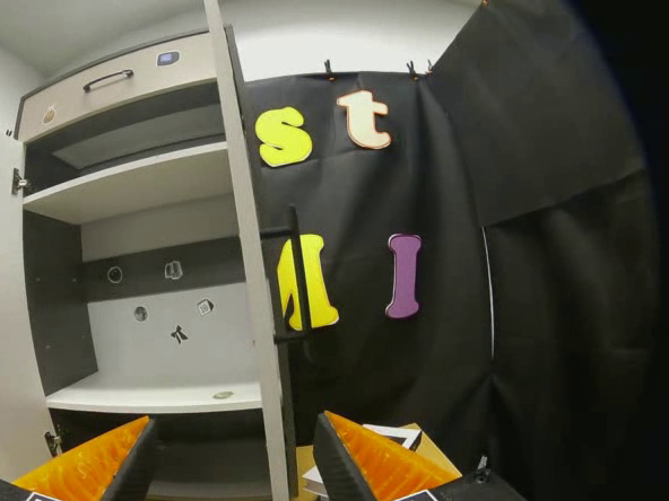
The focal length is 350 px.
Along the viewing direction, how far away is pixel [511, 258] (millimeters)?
That's 1105 mm.
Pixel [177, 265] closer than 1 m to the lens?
yep
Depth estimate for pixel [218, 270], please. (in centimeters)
I'd estimate 76.9 cm.
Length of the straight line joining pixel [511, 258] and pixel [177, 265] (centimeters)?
About 109.6 cm.
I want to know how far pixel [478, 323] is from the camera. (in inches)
Somewhere near 46.2 in.
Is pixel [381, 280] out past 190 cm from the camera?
nope
